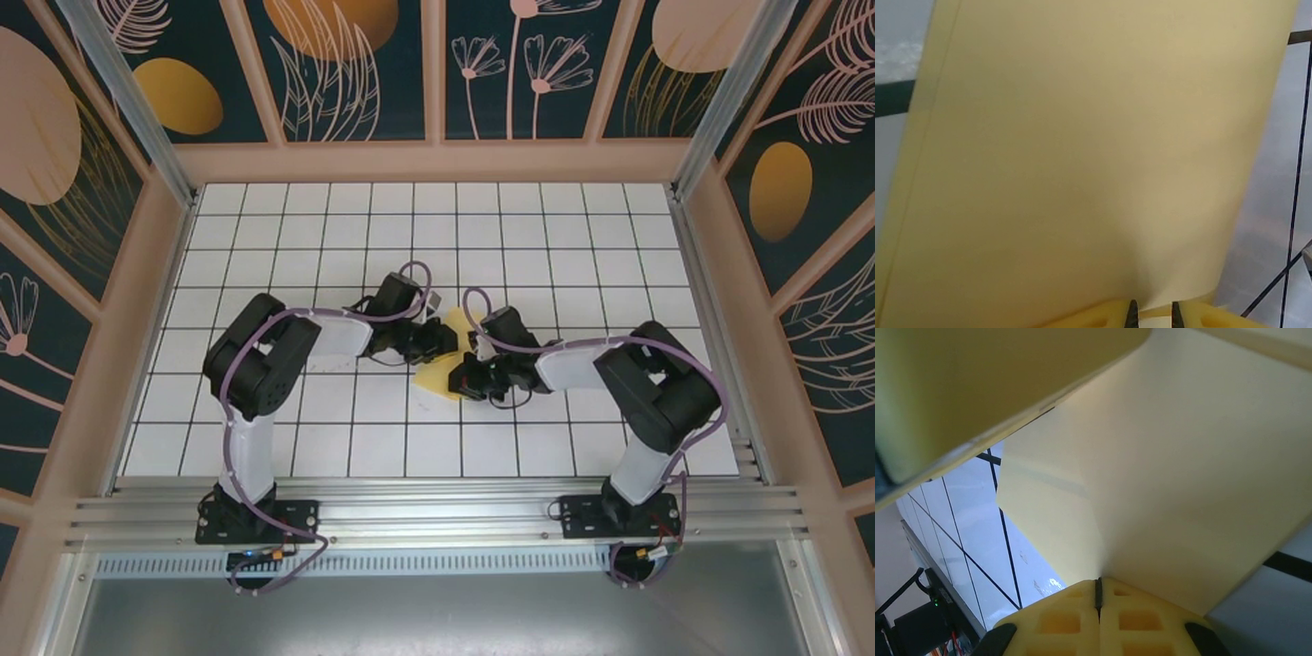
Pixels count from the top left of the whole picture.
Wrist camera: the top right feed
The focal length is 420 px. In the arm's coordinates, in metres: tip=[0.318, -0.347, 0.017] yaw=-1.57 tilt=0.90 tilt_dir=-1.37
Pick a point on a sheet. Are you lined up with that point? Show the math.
Sheet: pixel (1098, 122)
Spot straight below the gripper: (1126, 304)
Offset right in the image ≈ -0.008 m
Offset up in the image ≈ 0.045 m
Image right, in the arm's axes = (cos(yaw), sin(yaw)) = (cos(-1.57), sin(-1.57)) = (0.001, -1.000)
Image up, in the arm's axes = (-sin(yaw), cos(yaw)) = (1.000, 0.001)
Move = offset right × image right + offset up × image up = -0.008 × (0.001, -1.000) + 0.045 × (1.000, 0.001) = (0.045, 0.008) m
New position = tip + move = (0.318, -0.347) + (0.045, 0.008) = (0.363, -0.339) m
Length of the move = √(0.045² + 0.008²) = 0.046 m
Lined up (within 0.02 m)? 0.046 ≥ 0.02, so no
